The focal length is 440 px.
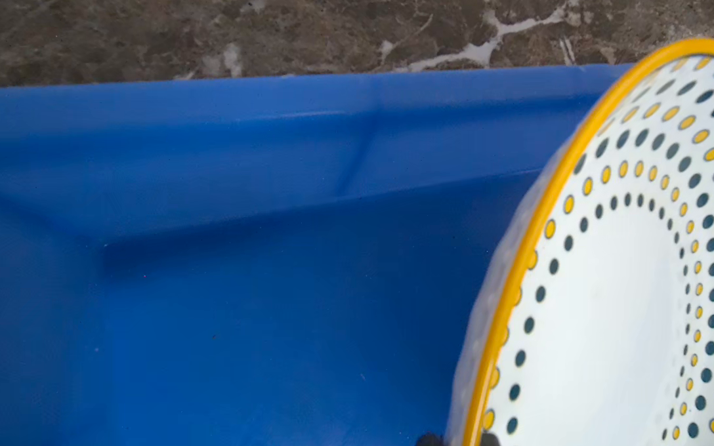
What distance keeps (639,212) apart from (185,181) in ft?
0.518

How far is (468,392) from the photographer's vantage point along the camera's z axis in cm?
7.7

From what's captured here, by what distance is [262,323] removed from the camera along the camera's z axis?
0.201m

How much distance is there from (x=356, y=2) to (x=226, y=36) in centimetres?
6.9

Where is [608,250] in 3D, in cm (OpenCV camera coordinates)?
(8.8, 0.9, 14.1)

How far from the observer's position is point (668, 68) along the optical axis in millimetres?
106

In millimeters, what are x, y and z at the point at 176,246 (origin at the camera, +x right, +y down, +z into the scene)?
(-70, 8, 201)

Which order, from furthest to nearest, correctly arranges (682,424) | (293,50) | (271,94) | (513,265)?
1. (293,50)
2. (682,424)
3. (271,94)
4. (513,265)

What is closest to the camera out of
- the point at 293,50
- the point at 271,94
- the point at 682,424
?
the point at 271,94

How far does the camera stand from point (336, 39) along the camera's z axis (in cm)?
23.7

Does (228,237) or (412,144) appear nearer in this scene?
(412,144)

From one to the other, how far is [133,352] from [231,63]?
4.86 inches

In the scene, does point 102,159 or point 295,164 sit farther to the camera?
point 295,164

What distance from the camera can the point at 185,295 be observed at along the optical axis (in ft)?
0.652

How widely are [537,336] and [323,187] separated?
0.103 metres

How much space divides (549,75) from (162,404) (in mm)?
184

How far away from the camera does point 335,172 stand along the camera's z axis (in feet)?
0.566

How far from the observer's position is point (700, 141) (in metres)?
0.143

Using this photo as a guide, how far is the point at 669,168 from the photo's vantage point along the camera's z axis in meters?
0.147

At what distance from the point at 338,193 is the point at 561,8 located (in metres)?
0.203

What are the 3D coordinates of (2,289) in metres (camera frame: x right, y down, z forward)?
(-0.084, 0.015, 0.131)

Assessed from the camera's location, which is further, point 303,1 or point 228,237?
point 303,1

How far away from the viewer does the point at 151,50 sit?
0.219m
